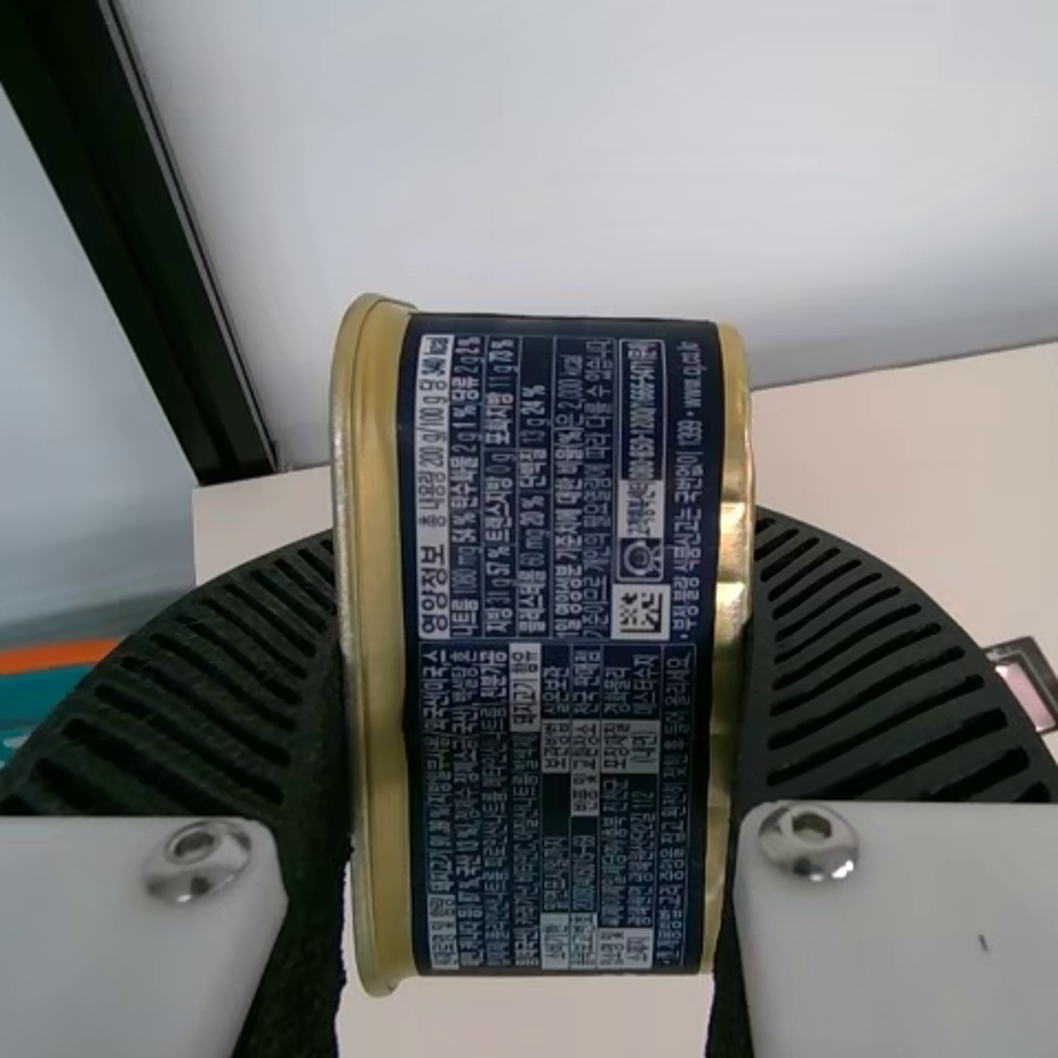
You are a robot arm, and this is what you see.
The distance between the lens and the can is 0.100 m.
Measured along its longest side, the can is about 0.082 m.
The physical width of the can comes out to 0.047 m.
